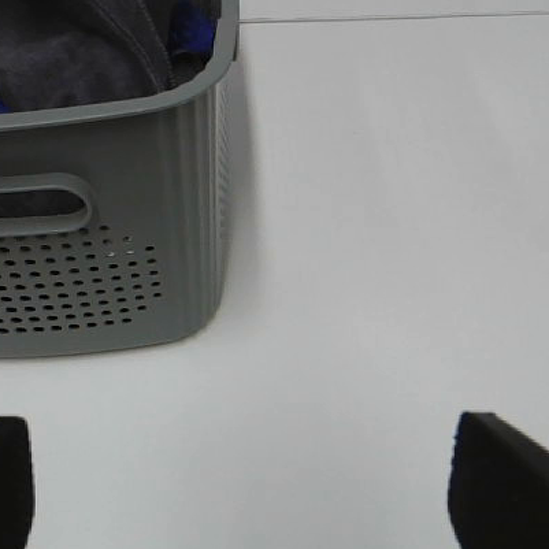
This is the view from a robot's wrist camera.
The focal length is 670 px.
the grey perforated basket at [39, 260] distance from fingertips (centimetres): 25.8
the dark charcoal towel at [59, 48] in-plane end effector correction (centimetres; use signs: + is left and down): +11.5, -5.9
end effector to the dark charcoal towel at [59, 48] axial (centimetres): 37.9
